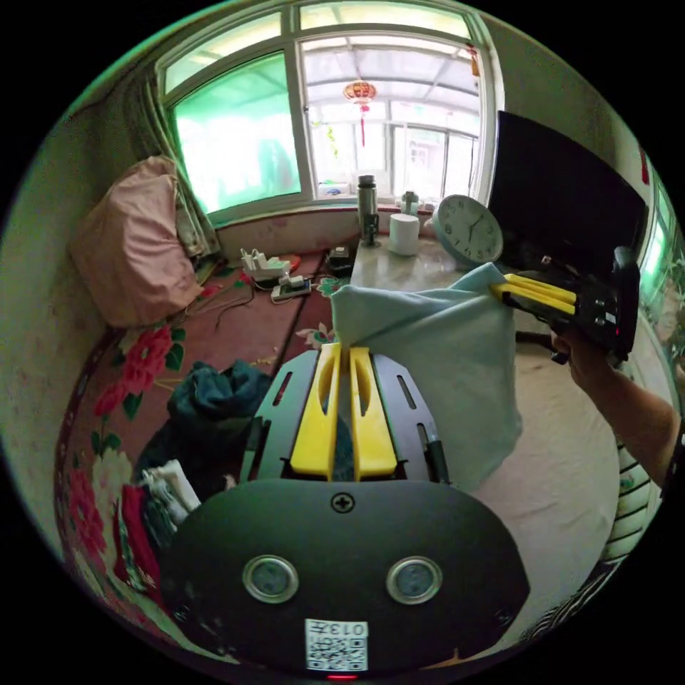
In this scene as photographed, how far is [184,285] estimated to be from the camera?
88.9cm

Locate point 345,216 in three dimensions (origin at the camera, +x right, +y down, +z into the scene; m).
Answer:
(0.004, -0.621, 0.831)

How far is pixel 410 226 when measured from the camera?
1.810ft

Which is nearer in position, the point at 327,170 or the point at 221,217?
the point at 327,170

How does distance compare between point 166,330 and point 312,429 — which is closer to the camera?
point 312,429

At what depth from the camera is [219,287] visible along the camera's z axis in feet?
3.075

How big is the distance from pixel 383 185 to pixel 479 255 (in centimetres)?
66.3

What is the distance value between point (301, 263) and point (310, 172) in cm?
49.6

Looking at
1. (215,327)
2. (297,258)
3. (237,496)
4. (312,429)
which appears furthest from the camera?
(297,258)

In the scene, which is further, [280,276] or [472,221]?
[280,276]

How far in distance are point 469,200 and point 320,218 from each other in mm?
675

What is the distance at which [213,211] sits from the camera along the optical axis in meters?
0.999

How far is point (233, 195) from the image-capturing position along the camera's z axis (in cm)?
93.2

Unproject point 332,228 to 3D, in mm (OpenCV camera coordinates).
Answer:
(-62, -587, 887)

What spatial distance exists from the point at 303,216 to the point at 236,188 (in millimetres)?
577

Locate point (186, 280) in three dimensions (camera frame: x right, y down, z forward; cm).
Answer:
(-91.2, -38.7, 90.3)

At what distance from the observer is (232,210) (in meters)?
0.968

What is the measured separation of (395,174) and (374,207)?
1.315ft

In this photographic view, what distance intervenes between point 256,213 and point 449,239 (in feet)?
3.546

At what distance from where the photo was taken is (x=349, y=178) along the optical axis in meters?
0.837

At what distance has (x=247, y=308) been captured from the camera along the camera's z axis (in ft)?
2.531

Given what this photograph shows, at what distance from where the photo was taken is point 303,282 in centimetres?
77.3

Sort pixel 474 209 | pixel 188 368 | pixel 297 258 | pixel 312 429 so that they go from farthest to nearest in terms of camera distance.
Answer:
pixel 297 258, pixel 188 368, pixel 474 209, pixel 312 429
